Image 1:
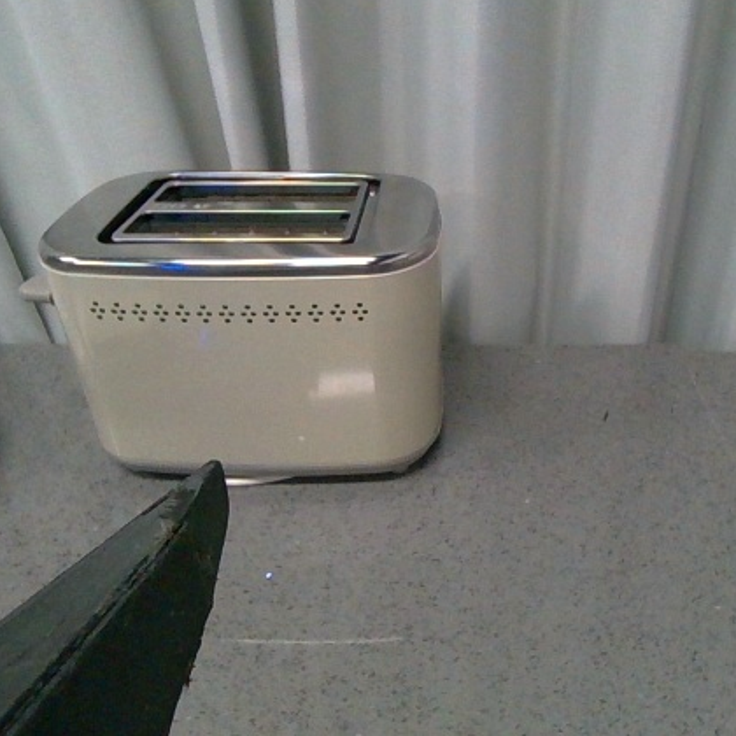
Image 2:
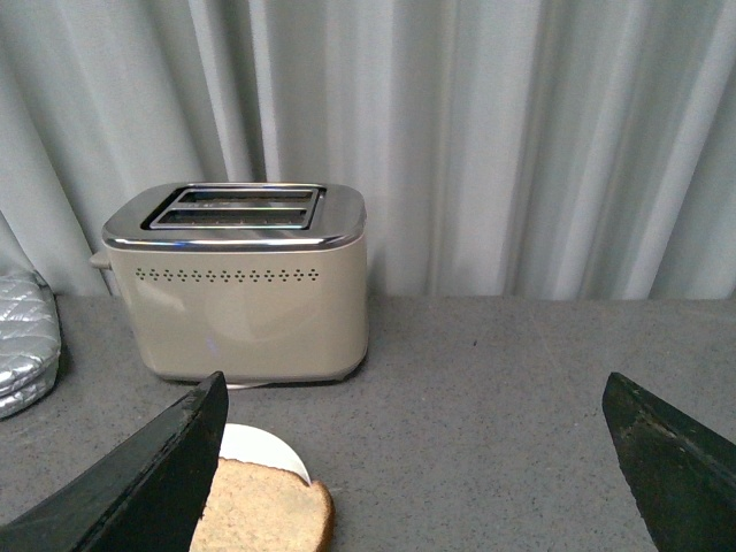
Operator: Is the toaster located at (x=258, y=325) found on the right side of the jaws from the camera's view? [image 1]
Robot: no
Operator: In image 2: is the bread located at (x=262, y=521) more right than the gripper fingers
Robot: no
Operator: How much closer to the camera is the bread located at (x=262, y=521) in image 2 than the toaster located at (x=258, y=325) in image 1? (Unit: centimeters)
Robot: 7.5
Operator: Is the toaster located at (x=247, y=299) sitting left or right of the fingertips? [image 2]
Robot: left
